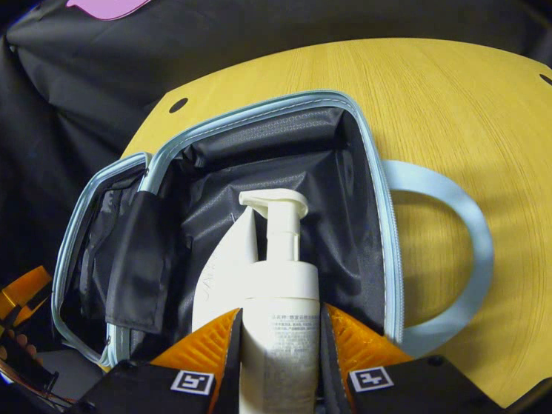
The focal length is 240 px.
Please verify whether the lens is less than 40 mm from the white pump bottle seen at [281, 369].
no

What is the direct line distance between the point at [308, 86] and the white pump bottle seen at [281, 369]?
around 391 mm

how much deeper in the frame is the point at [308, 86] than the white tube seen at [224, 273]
around 156 mm

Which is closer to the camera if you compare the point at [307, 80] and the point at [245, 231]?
the point at [245, 231]

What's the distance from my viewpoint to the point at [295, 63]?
around 385 mm

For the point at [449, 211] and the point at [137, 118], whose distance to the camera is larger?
the point at [137, 118]

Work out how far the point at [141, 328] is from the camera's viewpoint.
around 156 mm

